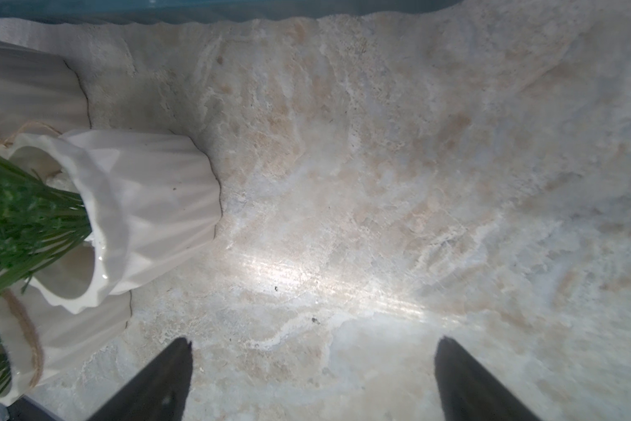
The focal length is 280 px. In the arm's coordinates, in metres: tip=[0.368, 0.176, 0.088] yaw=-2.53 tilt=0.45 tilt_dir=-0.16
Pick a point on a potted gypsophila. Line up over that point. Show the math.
Potted gypsophila: pixel (9, 224)
Spot straight below the gripper: (366, 261)
Error right in the picture ~ -0.128 m
Error up in the picture ~ 0.035 m
Picture right, in the arm's axes = (cos(yaw), sin(yaw)) = (cos(-2.53), sin(-2.53)) = (-0.819, -0.574)
Picture up, in the arm's axes = (-sin(yaw), cos(yaw)) = (0.574, -0.819)
Move = error right * picture right + error up * picture up = -0.128 * (-0.819, -0.574) + 0.035 * (0.574, -0.819) = (0.125, 0.045) m
Target = tip + move = (0.368, 0.176) + (0.125, 0.045) = (0.493, 0.221) m
Distance to move = sqrt(0.125**2 + 0.045**2) = 0.133 m
Already lined up (within 0.02 m)? 0.133 >= 0.02, so no
